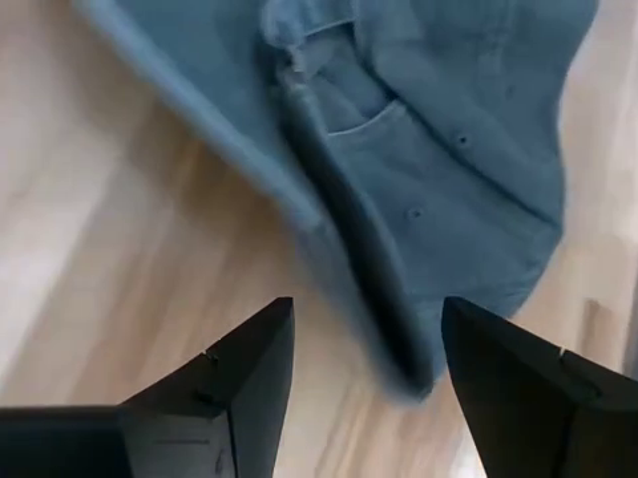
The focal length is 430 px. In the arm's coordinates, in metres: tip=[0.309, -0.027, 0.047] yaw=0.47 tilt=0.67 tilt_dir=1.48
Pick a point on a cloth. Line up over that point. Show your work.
Cloth: pixel (372, 104)
Where the gripper would land: (301, 315)
Error right in the picture ≈ 0.023 m
Error up in the picture ≈ 0.083 m
Picture right, in the arm's axes = (cos(yaw), sin(yaw)) = (cos(0.47), sin(0.47)) = (0.892, 0.453)
Picture up, in the arm's axes = (-sin(yaw), cos(yaw)) = (-0.453, 0.892)
Move = error right * picture right + error up * picture up = 0.023 * (0.892, 0.453) + 0.083 * (-0.453, 0.892) = (-0.017, 0.084) m
Goal = tip + move = (0.309, -0.027) + (-0.017, 0.084) = (0.292, 0.057) m
Distance to move = sqrt((-0.017)^2 + 0.084^2) = 0.086 m
Lined up already (within 0.02 m)? 0.086 >= 0.02, so no
